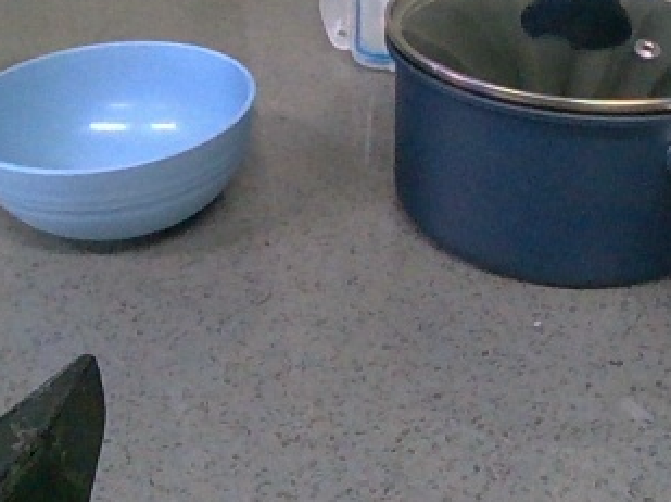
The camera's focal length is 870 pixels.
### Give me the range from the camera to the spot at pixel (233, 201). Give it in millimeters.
429 millimeters.

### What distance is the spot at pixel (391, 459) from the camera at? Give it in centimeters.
29.5 centimeters.

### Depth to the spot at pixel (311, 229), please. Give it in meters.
0.408 meters.

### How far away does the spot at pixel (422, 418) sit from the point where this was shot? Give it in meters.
0.309 meters.

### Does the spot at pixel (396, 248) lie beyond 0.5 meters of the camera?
No.

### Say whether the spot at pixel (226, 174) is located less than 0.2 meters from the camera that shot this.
No.

